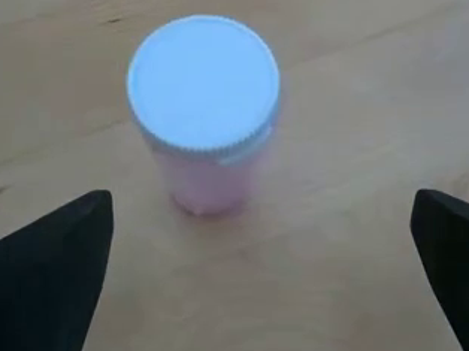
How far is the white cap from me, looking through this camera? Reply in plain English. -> In this image, the depth of the white cap is roughly 3.3 inches.
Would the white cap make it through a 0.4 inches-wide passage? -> No
